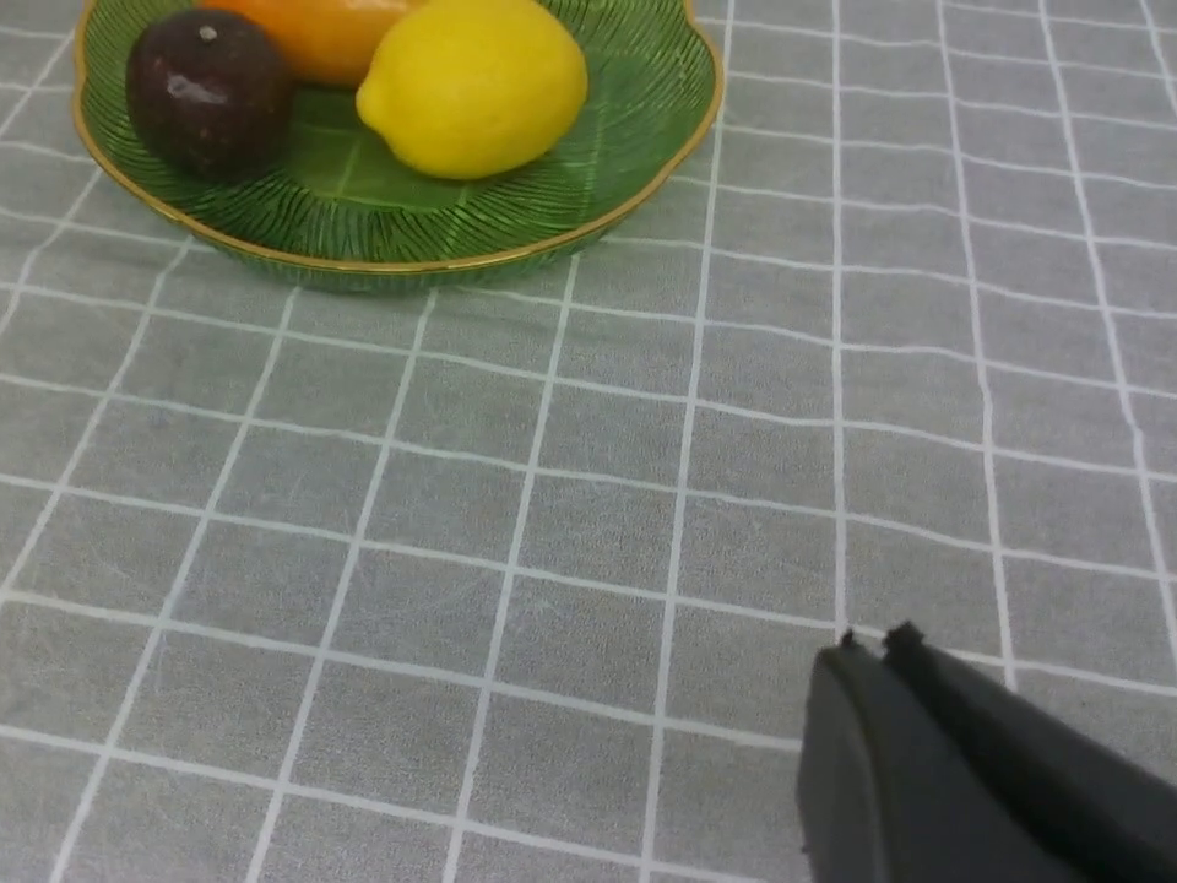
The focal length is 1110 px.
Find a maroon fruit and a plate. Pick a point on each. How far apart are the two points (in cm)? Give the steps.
Maroon fruit: at (210, 84), depth ≈ 39.9 cm
Plate: at (341, 225), depth ≈ 42.4 cm
Offset across the image ≈ 6.3 cm
Depth offset = 42.4 - 39.9 = 2.5 cm
Straight-line distance = sqrt(offset across the image^2 + depth offset^2) = sqrt(6.3^2 + 2.5^2) = 6.8 cm
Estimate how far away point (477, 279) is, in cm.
39.6
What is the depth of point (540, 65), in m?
0.40
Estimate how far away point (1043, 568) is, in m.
0.34
